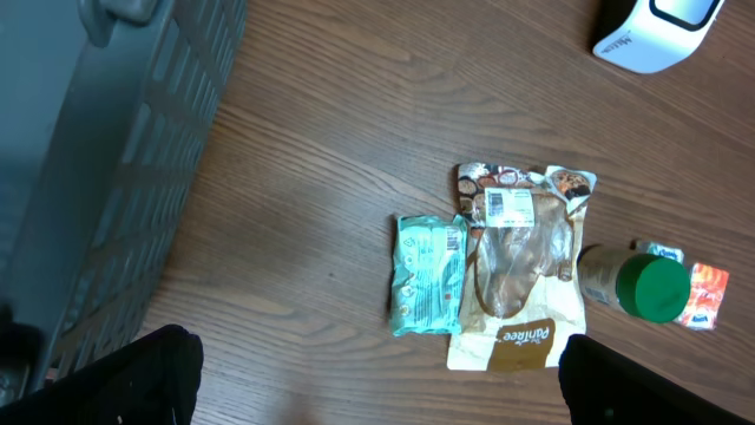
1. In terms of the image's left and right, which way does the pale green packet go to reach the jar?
Right.
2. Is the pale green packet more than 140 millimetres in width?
No.
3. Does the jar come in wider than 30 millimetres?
Yes.
